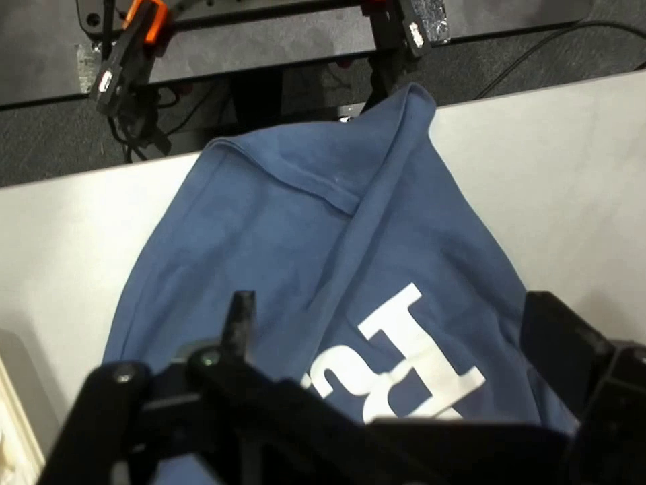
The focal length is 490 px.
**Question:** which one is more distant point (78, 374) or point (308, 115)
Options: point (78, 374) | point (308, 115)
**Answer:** point (308, 115)

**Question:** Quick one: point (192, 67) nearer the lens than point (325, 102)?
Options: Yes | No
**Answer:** Yes

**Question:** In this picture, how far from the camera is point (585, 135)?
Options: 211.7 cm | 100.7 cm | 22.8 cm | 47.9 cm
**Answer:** 47.9 cm

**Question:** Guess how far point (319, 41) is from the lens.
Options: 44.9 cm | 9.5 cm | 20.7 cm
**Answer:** 44.9 cm

